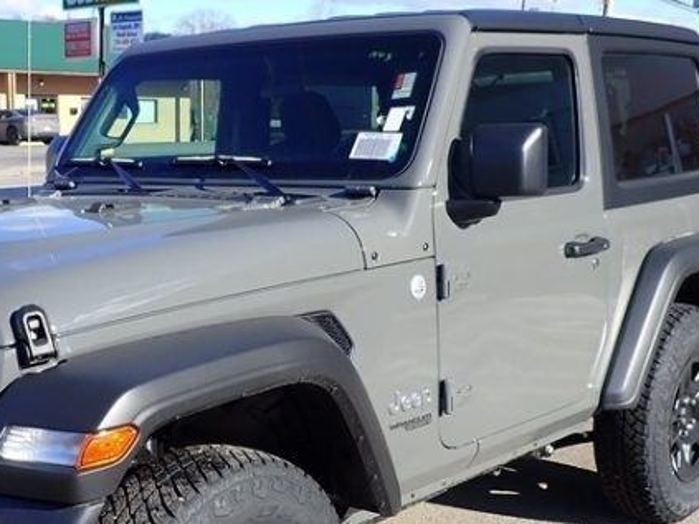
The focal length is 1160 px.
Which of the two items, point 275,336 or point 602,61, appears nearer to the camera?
point 275,336

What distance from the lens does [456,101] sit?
12.4 feet

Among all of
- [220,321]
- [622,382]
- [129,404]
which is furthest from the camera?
[622,382]

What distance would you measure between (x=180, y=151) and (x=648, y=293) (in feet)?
6.16

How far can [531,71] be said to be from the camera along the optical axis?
166 inches

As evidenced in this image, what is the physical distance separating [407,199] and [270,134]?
685mm

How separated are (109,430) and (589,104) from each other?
2602 millimetres

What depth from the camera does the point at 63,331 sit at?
2625 millimetres

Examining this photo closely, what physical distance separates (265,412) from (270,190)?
82 cm

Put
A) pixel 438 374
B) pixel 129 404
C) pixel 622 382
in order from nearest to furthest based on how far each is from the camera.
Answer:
pixel 129 404
pixel 438 374
pixel 622 382

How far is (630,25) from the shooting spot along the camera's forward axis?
4.85 metres

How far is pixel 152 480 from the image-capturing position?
2.67 metres

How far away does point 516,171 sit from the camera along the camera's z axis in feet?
11.3

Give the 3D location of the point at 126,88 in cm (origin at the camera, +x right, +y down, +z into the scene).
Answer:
(-88, -69, 452)

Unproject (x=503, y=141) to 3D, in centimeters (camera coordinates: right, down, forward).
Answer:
(44, -35, 347)

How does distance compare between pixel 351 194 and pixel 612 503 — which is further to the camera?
pixel 612 503

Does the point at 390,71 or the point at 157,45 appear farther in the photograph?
the point at 157,45

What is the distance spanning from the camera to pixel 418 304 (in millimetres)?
3545

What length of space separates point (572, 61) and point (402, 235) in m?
1.30

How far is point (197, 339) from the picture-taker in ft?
9.19

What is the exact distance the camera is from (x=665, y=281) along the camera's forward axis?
4.69m

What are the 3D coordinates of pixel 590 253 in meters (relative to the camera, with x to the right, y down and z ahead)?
(0.85, -0.03, 4.34)

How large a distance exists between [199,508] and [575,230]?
2121mm
